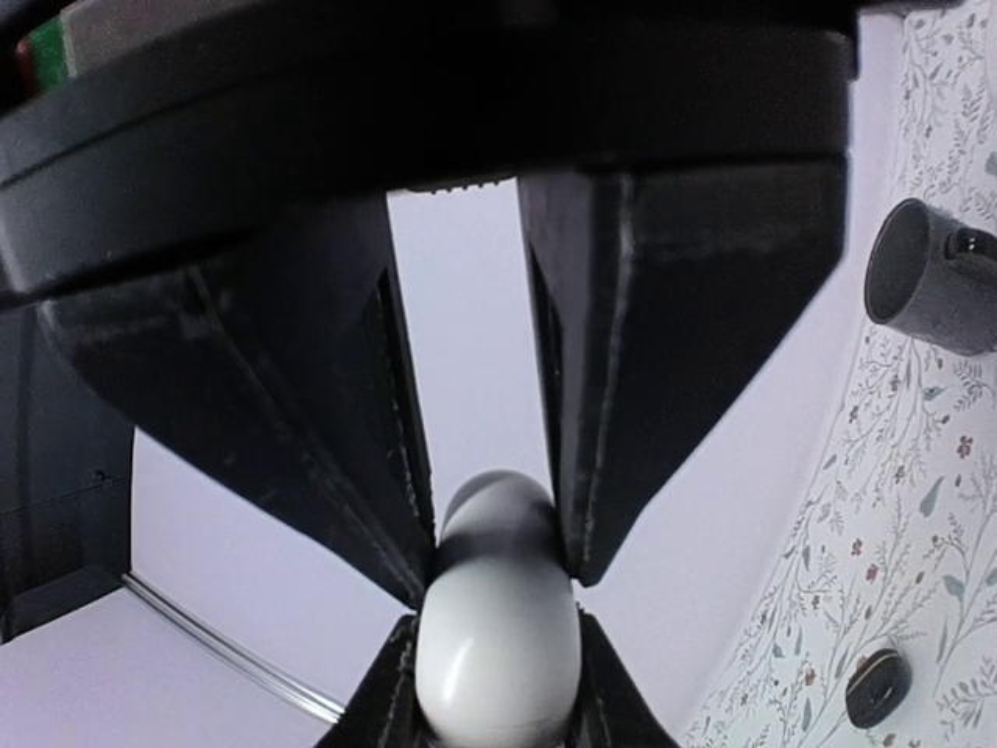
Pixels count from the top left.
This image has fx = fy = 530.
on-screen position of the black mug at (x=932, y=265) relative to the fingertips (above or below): above
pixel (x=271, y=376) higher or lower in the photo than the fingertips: higher
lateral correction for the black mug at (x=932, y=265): right
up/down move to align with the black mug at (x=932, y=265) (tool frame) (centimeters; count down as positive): -4.0
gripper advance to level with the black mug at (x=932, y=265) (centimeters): 17.5
